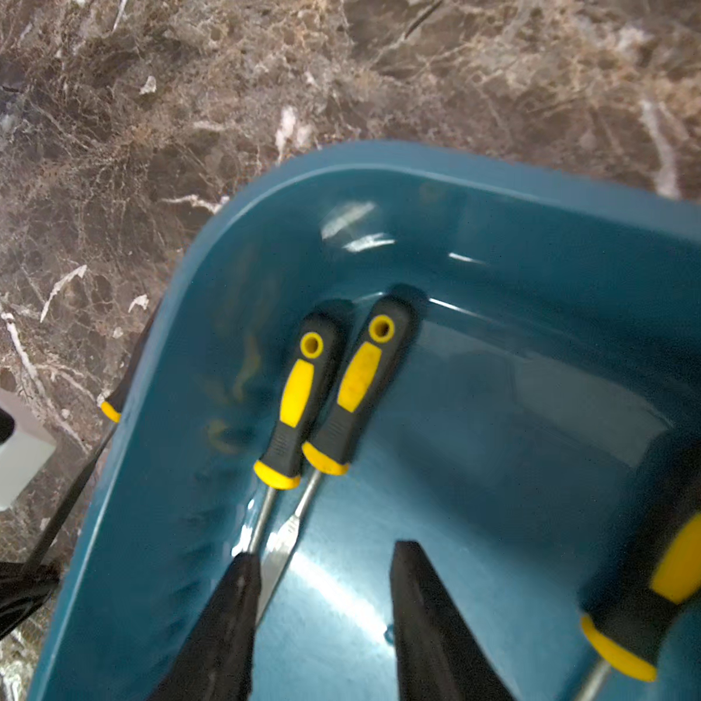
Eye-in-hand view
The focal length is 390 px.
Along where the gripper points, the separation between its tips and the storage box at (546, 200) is 1.7 cm.
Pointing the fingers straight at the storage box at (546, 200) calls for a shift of 4.4 cm right and 7.8 cm up.
